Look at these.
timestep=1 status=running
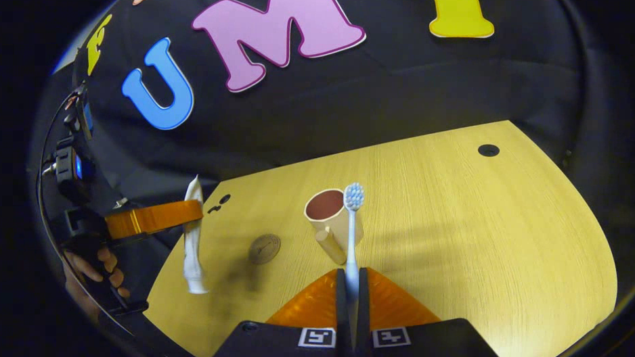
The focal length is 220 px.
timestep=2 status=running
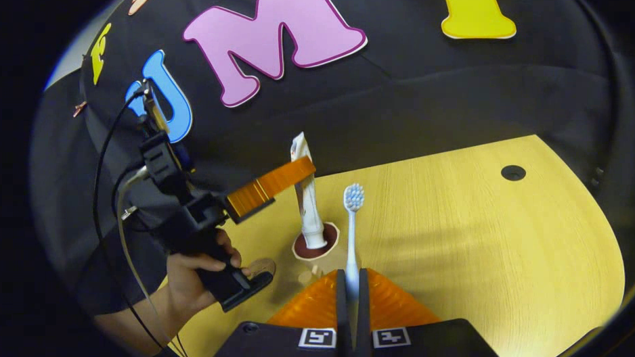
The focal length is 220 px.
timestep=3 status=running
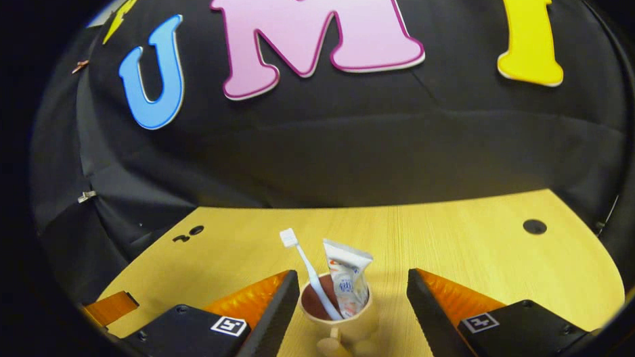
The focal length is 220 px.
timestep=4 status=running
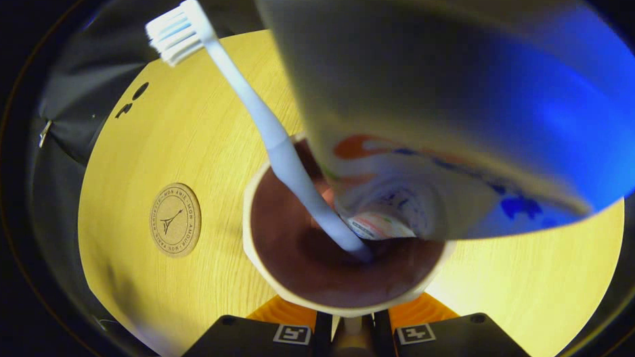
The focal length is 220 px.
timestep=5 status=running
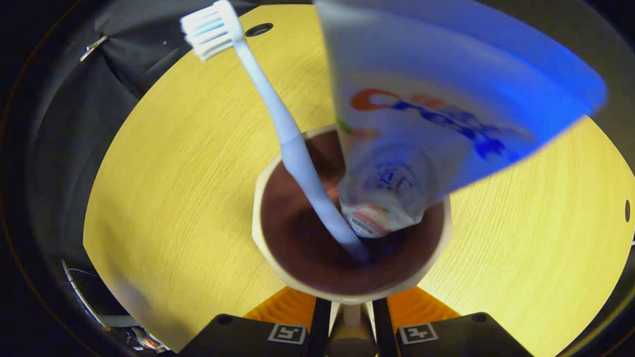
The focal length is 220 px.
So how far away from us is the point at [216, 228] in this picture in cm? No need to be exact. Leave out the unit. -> 19
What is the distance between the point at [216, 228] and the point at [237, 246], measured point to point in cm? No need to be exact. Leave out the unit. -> 3
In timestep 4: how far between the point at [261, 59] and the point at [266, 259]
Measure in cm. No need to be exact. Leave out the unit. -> 30
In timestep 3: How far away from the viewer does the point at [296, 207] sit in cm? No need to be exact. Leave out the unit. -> 57
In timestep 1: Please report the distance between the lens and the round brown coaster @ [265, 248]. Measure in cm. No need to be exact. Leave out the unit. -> 48
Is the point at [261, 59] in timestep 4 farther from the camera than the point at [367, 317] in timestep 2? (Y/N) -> Y
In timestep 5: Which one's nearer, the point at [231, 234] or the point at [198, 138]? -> point at [231, 234]
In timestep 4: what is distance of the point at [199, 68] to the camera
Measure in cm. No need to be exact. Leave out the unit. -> 29
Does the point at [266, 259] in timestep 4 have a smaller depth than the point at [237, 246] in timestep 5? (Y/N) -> Y
